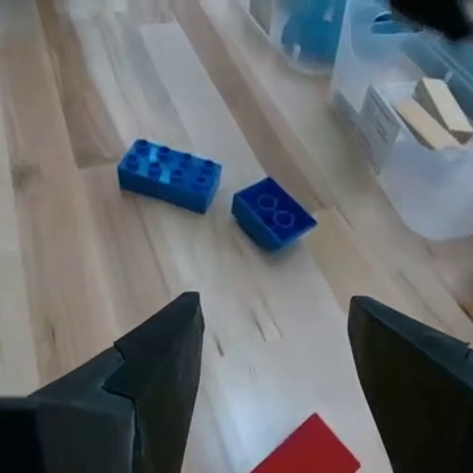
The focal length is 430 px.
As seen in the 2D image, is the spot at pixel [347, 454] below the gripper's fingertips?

Yes.

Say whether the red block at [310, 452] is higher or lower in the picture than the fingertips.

The red block at [310, 452] is lower in the picture.

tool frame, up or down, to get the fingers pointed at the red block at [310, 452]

The gripper should go down.

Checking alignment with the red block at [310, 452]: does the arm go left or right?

right

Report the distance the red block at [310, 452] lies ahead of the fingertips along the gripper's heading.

I'd say 5.4 cm.

